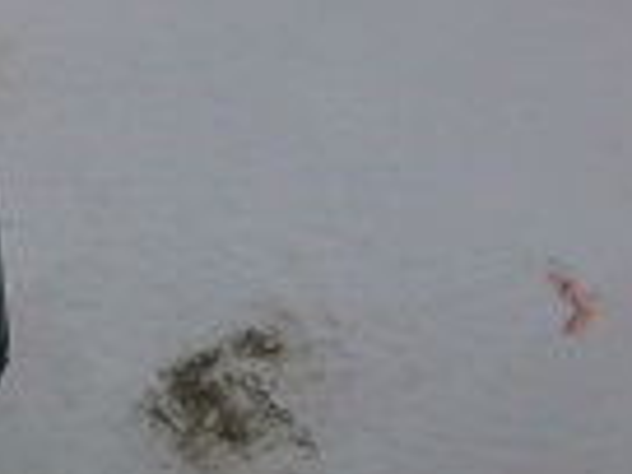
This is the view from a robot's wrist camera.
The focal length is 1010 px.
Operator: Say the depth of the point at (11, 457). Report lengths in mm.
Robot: I'd estimate 136 mm.
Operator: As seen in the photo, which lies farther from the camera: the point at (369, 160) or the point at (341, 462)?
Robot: I'd go with the point at (369, 160).
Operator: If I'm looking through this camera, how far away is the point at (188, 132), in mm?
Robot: Approximately 171 mm.
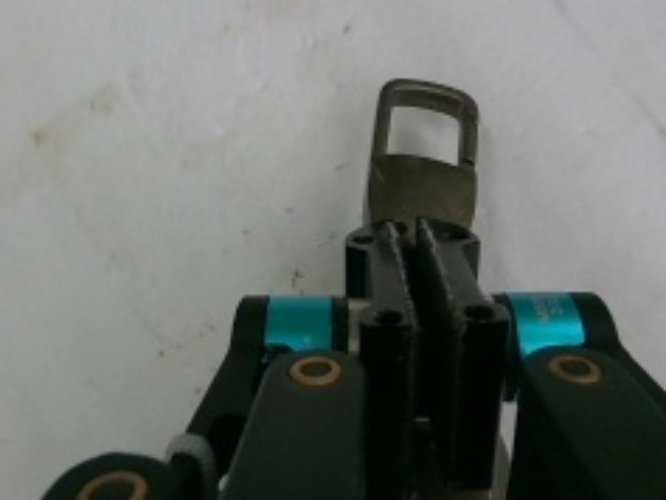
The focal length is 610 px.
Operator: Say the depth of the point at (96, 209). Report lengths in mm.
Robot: I'd estimate 144 mm.
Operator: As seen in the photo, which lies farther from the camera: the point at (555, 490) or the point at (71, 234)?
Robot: I'd go with the point at (71, 234).
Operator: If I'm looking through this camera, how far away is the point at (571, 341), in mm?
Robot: Approximately 80 mm.
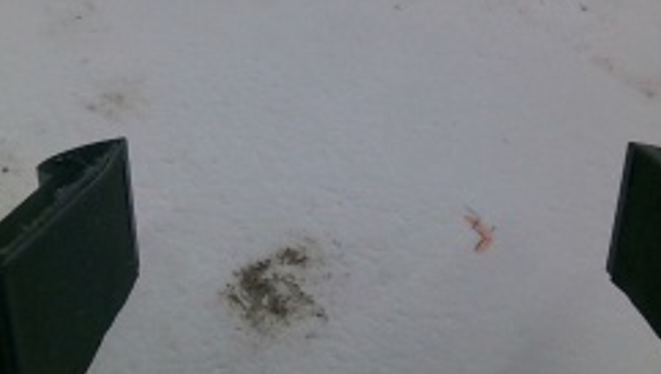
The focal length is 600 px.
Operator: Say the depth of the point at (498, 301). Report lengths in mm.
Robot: I'd estimate 148 mm.
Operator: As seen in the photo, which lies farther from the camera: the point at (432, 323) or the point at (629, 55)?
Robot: I'd go with the point at (629, 55).
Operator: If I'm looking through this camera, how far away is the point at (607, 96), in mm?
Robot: Approximately 197 mm.
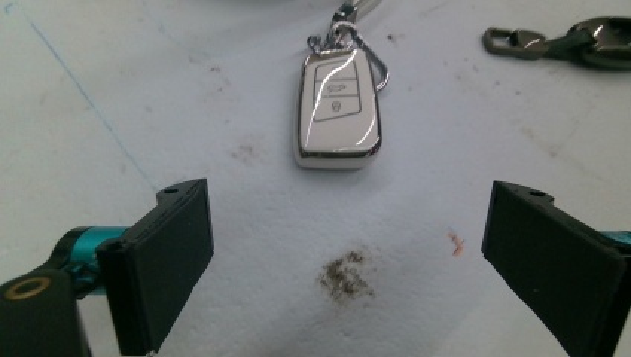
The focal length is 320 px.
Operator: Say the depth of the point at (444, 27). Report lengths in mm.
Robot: I'd estimate 227 mm.
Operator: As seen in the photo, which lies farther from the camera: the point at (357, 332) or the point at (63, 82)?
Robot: I'd go with the point at (63, 82).
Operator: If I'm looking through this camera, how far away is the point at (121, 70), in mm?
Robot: Approximately 168 mm.
